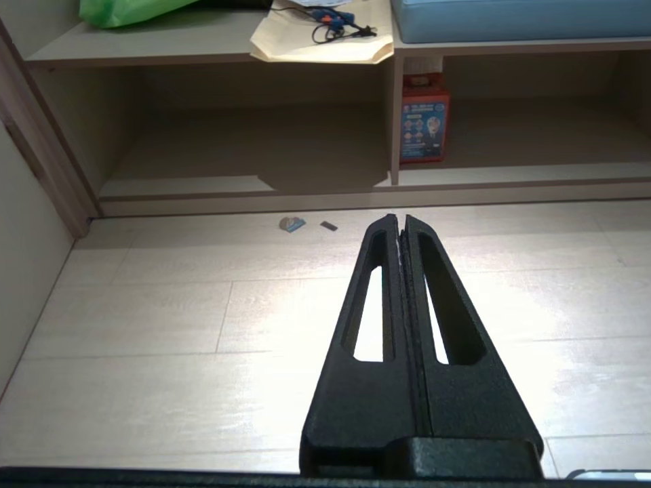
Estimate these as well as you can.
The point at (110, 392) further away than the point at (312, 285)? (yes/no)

No

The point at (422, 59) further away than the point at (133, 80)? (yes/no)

No

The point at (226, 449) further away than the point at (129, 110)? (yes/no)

No

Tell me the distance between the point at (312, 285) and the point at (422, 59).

The estimated distance from the point at (422, 59) to the point at (312, 285) is 664 millimeters.

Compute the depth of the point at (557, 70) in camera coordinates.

The camera sees the point at (557, 70) at a depth of 1388 millimeters.

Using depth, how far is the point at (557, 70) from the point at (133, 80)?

The real-world distance between the point at (557, 70) and the point at (133, 80) is approximately 1346 millimeters.

